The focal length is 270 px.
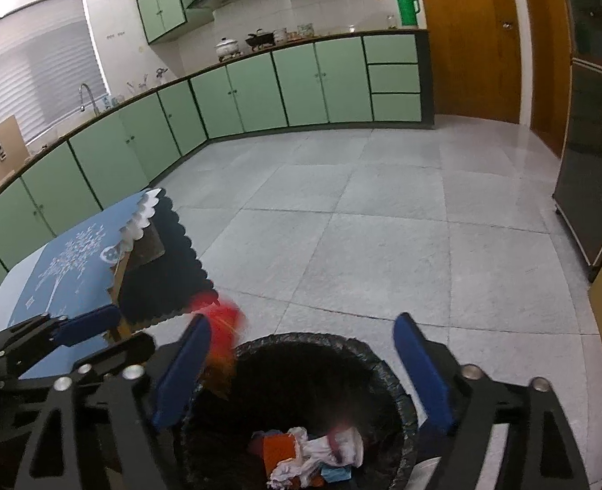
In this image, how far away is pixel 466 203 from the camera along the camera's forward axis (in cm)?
101.6

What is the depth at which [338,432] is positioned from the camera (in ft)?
1.433

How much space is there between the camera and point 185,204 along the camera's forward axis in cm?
155.9

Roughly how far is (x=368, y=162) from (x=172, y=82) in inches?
75.67

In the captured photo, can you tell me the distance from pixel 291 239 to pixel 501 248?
2.656 ft

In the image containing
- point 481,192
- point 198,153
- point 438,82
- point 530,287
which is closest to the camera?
point 530,287

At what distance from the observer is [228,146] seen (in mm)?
2293

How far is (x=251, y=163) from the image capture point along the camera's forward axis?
1.811 meters

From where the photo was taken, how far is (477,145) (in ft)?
4.665

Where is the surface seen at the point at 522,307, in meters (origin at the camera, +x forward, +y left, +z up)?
(0.604, -0.664, -0.185)

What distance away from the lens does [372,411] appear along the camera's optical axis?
0.359 metres

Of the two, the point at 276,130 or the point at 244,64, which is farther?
the point at 276,130

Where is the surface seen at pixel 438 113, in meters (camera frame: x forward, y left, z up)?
(2.020, -1.229, 1.185)

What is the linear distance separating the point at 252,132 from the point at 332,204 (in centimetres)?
150.5

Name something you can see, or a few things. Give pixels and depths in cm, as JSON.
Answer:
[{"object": "bin", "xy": [387, 383], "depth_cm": 31.5}]

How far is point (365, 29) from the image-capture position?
1.742 metres

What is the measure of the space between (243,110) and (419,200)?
1791 millimetres

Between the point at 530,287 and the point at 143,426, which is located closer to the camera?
the point at 143,426
